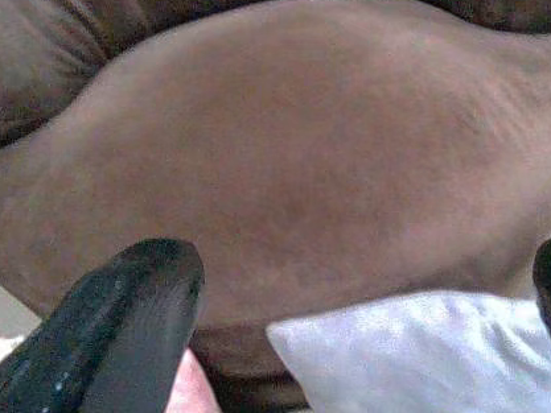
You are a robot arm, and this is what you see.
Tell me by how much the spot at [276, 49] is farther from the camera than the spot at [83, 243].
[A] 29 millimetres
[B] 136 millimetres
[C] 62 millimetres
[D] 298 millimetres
[B] 136 millimetres
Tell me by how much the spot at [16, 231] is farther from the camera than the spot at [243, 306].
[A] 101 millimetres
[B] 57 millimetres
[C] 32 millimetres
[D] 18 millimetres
[A] 101 millimetres
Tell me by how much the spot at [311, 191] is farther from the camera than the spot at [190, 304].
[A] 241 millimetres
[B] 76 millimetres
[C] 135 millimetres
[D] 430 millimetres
[D] 430 millimetres
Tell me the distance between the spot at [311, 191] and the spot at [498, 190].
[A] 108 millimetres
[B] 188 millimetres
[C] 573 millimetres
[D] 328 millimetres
[B] 188 millimetres
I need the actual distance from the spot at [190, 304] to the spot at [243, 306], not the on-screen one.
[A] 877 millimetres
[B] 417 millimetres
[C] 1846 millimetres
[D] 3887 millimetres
[B] 417 millimetres
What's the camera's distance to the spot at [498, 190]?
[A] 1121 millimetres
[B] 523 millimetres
[B] 523 millimetres
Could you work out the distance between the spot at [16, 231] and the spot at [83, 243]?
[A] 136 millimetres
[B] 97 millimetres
[B] 97 millimetres
